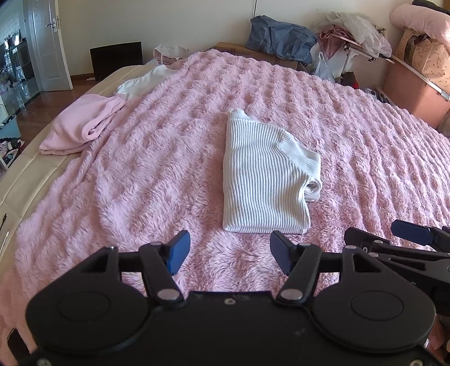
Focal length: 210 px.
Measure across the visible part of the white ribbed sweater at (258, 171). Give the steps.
Real size ≈ 20.1 cm
Opposite edges: (222, 170), (320, 173)
Size in pixels = √((320 − 222)² + (173 − 170)²) = 98 px
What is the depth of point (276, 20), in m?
1.210
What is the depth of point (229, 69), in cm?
76.6
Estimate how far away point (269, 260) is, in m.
0.328
